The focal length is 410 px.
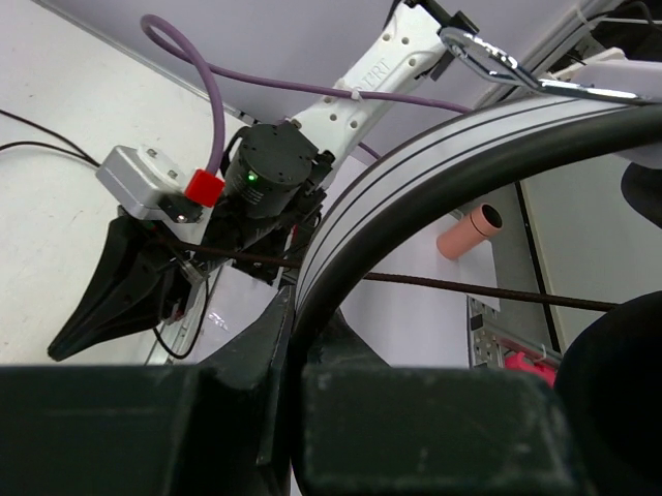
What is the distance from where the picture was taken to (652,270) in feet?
6.64

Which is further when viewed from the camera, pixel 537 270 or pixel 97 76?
pixel 537 270

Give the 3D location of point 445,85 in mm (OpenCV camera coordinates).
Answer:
(231, -317, 766)

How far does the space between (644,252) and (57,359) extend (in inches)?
102.52

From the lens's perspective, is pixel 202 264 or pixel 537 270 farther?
pixel 537 270

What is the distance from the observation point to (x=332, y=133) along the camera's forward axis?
0.40 metres

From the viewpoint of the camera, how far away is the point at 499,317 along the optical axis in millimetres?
877

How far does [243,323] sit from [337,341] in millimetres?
491

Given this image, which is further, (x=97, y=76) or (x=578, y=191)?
(x=578, y=191)

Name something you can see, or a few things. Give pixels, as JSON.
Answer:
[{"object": "thin black cable", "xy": [486, 293]}, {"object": "white-and-black band", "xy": [434, 165]}]

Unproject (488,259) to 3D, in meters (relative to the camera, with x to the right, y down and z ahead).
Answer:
(0.401, 0.019, 0.981)

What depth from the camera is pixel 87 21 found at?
73.5 cm

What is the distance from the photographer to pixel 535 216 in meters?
2.98

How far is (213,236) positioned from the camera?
323 mm

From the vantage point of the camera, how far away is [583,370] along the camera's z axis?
0.16m

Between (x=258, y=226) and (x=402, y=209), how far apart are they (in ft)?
0.93

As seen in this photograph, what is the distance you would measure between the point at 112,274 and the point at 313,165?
20.2 centimetres

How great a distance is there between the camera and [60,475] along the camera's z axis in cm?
3.0
